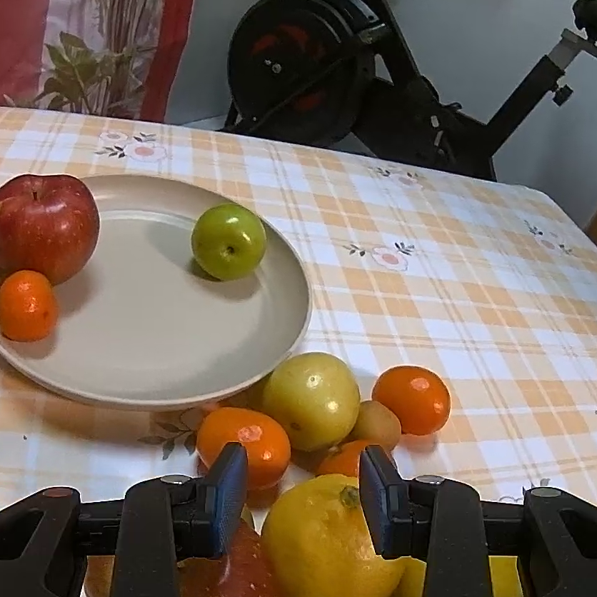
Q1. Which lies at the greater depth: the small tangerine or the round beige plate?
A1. the round beige plate

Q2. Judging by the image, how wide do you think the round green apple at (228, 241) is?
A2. 4.5 cm

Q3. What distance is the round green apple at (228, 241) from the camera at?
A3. 30.4 cm

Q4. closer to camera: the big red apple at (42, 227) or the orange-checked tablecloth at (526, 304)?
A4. the big red apple

